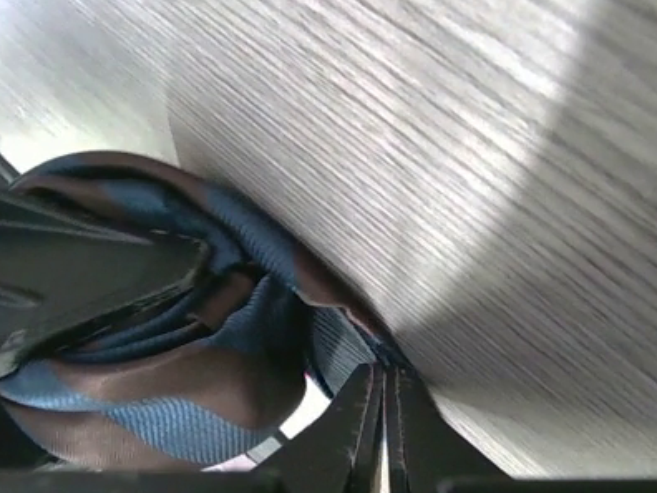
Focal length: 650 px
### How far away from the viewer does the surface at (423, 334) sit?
Around 12.8 cm

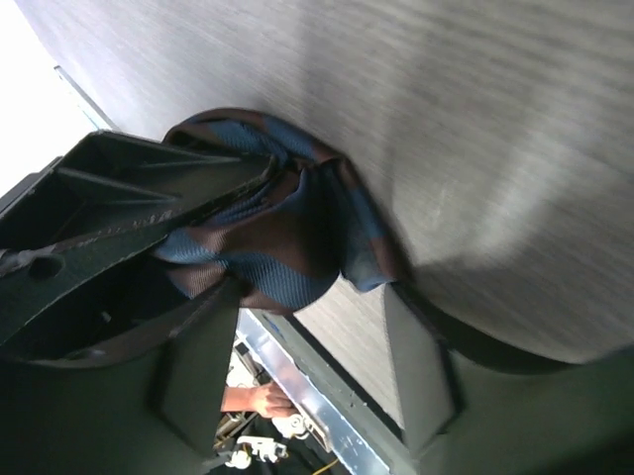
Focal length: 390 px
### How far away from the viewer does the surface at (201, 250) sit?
Around 12.8 cm

